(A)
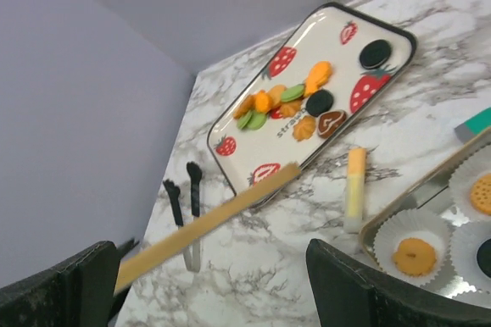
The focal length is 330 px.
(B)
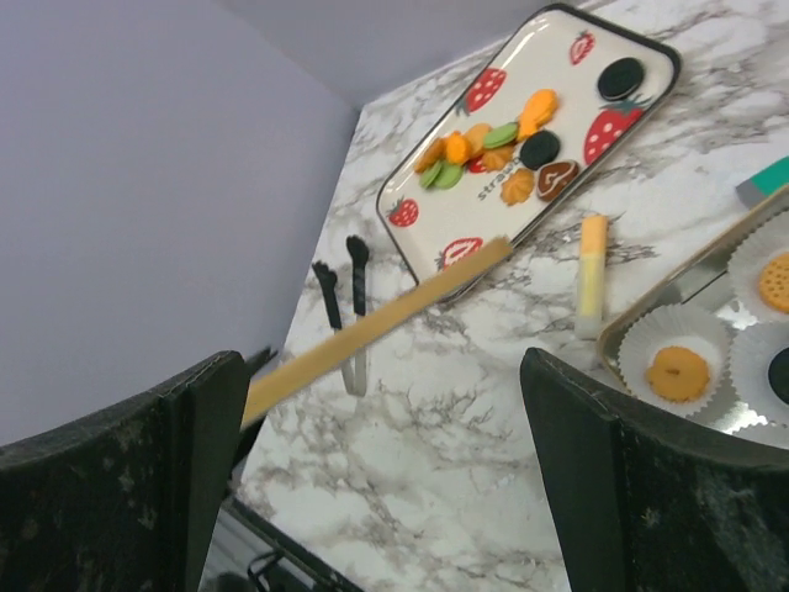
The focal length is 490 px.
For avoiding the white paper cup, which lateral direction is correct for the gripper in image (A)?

Left

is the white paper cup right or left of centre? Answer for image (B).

Right

